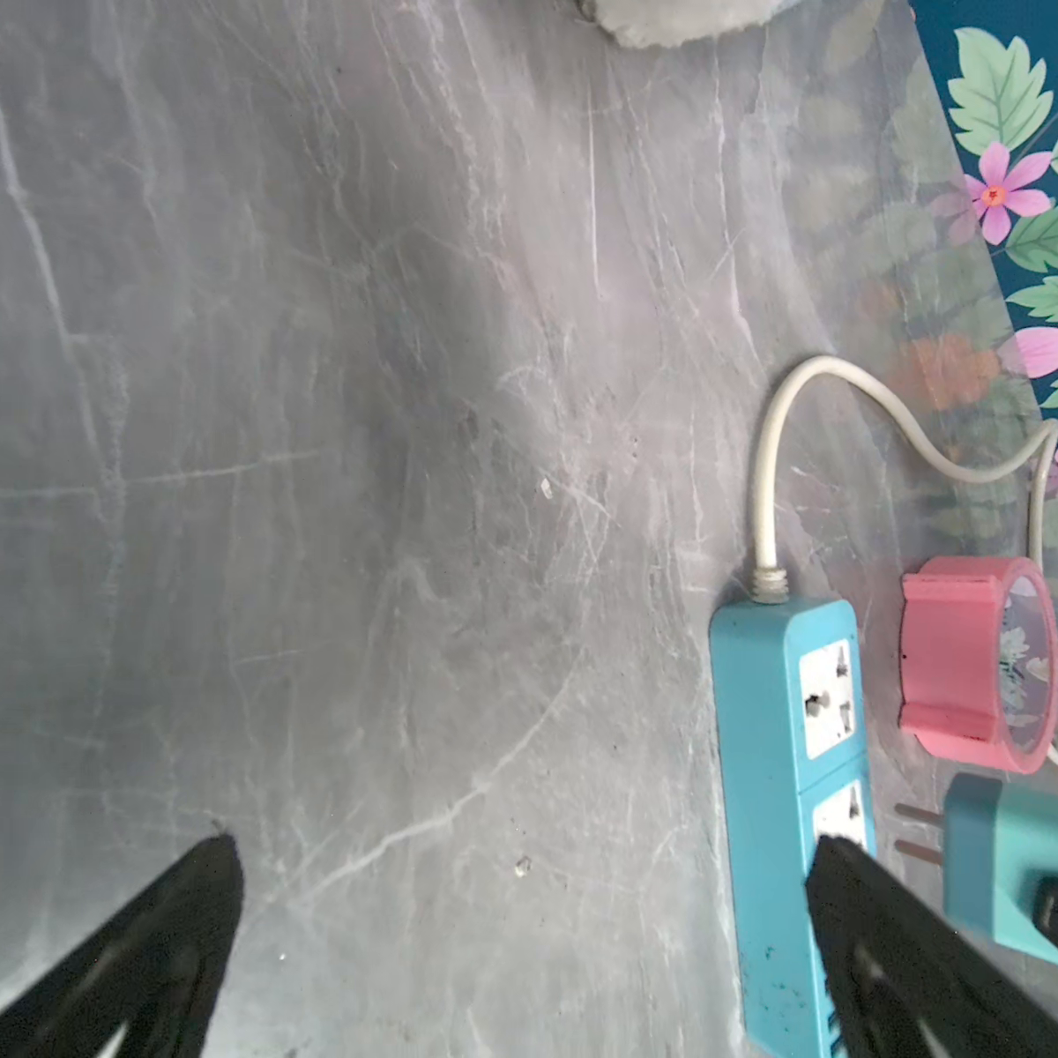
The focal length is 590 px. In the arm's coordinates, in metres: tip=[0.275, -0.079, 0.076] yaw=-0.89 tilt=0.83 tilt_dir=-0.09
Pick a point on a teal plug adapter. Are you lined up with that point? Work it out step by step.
Teal plug adapter: pixel (1038, 861)
Spot straight below the gripper: (379, 772)
Error right in the picture: about 0.171 m
Error up in the picture: about -0.035 m
Picture right, in the arm's axes = (cos(yaw), sin(yaw)) = (cos(-0.89), sin(-0.89)) = (0.629, -0.777)
Picture up, in the arm's axes = (-sin(yaw), cos(yaw)) = (0.777, 0.629)
Move = error right * picture right + error up * picture up = 0.171 * (0.629, -0.777) + (-0.035) * (0.777, 0.629) = (0.080, -0.155) m
New position = tip + move = (0.275, -0.079) + (0.080, -0.155) = (0.355, -0.234) m
Length of the move = sqrt(0.080^2 + (-0.155)^2) = 0.174 m
Lined up (within 0.02 m)? 0.174 >= 0.02, so no
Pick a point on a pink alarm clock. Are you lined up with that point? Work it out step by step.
Pink alarm clock: pixel (972, 667)
Spot straight below the gripper: (379, 772)
Error right in the picture: about 0.282 m
Error up in the picture: about 0.006 m
Picture right, in the arm's axes = (cos(yaw), sin(yaw)) = (cos(-0.89), sin(-0.89)) = (0.629, -0.777)
Picture up, in the arm's axes = (-sin(yaw), cos(yaw)) = (0.777, 0.629)
Move = error right * picture right + error up * picture up = 0.282 * (0.629, -0.777) + 0.006 * (0.777, 0.629) = (0.182, -0.215) m
New position = tip + move = (0.275, -0.079) + (0.182, -0.215) = (0.457, -0.294) m
Length of the move = sqrt(0.182^2 + (-0.215)^2) = 0.282 m
Lined up (within 0.02 m)? 0.282 >= 0.02, so no
